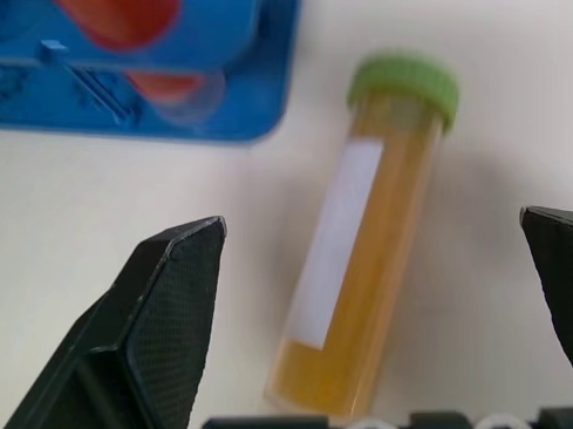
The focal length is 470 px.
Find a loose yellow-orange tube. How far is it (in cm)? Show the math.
Location: (362, 266)
Edges: (318, 223), (409, 249)
Size in pixels = sqrt((409 - 318)^2 + (249 - 223)^2) = 95 px
True size ≈ 2.6 cm
Depth = focal length * true size / size in pixels = 470 * 2.6 / 95 = 12.9 cm
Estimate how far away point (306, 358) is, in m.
0.119
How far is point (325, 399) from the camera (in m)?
0.116
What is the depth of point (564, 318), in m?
0.088
